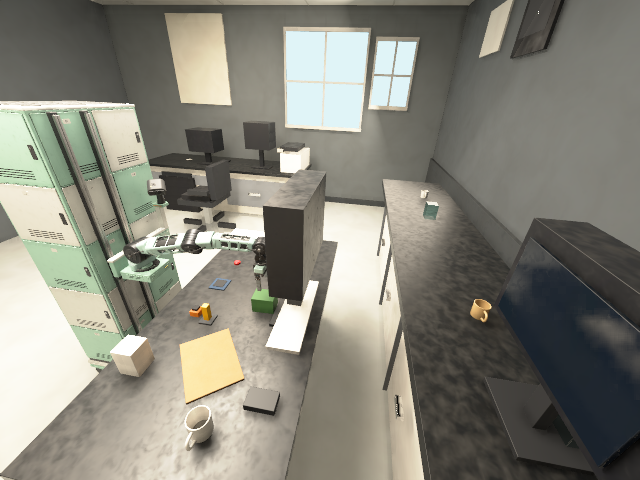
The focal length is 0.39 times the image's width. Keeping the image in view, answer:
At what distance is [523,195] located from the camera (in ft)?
6.290

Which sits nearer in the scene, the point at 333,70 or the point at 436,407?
the point at 436,407

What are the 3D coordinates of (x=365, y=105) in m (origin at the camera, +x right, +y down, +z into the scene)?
(0.743, -2.197, 4.326)

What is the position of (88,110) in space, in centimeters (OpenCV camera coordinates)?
(-109.5, -61.3, 125.3)

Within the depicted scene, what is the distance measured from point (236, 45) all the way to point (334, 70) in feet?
5.331

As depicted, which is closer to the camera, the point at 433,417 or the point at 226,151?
the point at 433,417

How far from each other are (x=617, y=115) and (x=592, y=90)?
26.6 centimetres

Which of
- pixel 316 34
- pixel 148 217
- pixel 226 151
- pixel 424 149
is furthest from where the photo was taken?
pixel 226 151

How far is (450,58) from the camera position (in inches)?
152.22

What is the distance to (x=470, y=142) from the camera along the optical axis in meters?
2.988

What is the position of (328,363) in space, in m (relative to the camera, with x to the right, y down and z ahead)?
(0.065, 0.949, 2.036)

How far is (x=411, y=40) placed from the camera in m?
3.812

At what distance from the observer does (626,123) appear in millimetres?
1217

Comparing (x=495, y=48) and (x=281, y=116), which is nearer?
(x=495, y=48)

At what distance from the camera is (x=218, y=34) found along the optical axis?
13.666 ft

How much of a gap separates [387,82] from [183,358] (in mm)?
4505

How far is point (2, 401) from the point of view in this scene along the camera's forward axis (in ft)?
5.572

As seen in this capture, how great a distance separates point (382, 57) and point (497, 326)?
13.750ft

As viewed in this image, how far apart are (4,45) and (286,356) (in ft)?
16.632

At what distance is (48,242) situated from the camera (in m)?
1.332

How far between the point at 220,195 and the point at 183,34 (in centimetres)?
291.3

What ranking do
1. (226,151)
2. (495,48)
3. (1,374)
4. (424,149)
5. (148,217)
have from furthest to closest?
(226,151), (424,149), (495,48), (1,374), (148,217)

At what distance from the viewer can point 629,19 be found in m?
1.261
